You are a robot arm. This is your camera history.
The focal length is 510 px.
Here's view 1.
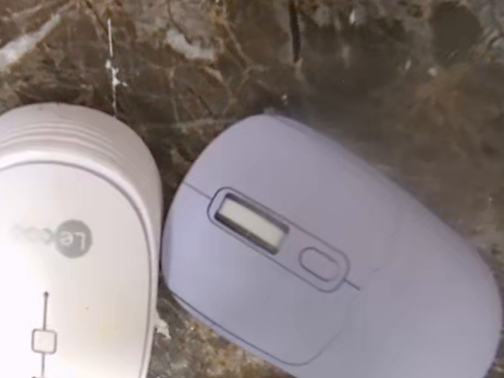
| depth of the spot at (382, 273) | 14 centimetres |
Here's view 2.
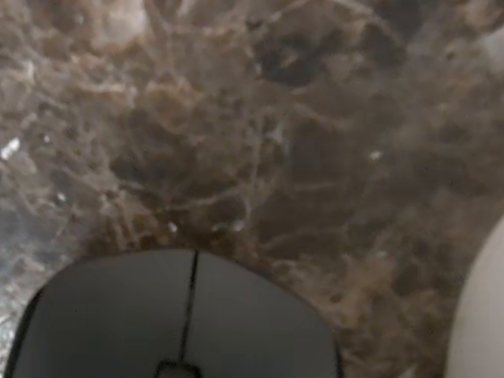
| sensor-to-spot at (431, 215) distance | 10 centimetres |
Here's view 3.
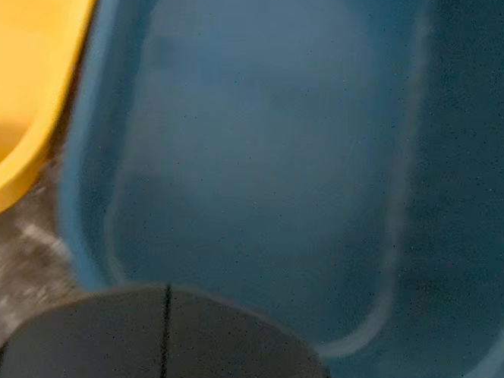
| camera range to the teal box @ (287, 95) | 26 centimetres |
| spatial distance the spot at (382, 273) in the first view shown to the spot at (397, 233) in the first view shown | 1 centimetre |
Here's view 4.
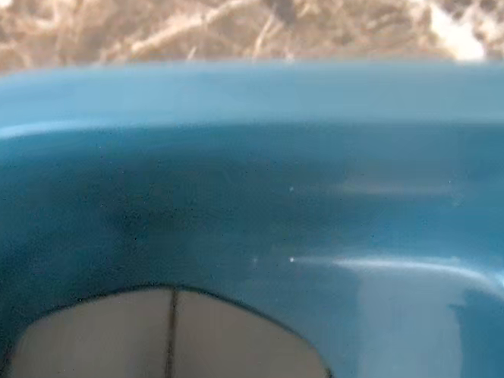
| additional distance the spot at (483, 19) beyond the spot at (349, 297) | 2 centimetres |
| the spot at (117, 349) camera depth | 8 centimetres |
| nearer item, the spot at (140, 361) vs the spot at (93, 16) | the spot at (140, 361) |
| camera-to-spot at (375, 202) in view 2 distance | 9 centimetres |
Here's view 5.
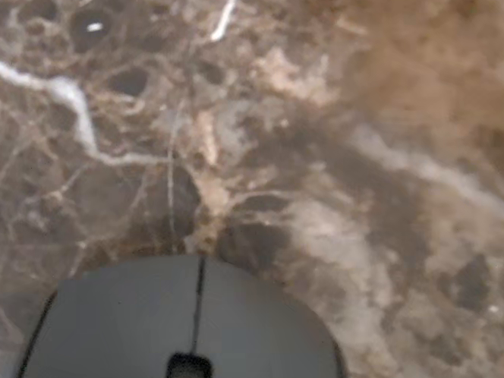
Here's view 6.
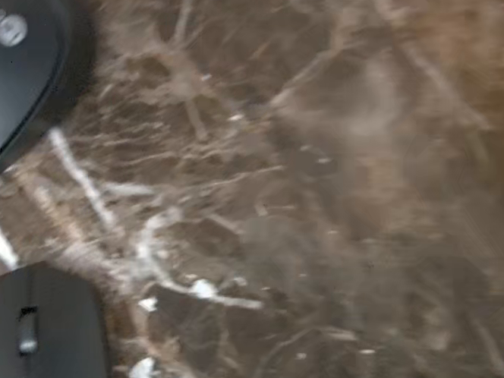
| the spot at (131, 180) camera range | 21 centimetres |
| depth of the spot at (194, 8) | 23 centimetres |
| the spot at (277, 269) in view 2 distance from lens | 9 centimetres |
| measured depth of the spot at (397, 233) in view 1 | 14 centimetres |
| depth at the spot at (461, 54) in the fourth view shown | 13 centimetres |
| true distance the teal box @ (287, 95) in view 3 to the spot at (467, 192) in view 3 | 9 centimetres |
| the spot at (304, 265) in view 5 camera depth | 10 centimetres |
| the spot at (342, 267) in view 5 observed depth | 10 centimetres |
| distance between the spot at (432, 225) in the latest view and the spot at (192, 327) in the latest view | 11 centimetres |
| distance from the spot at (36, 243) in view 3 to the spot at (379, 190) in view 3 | 16 centimetres |
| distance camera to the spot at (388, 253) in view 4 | 11 centimetres |
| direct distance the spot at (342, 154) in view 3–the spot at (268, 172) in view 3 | 4 centimetres |
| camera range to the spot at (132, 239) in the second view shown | 9 centimetres |
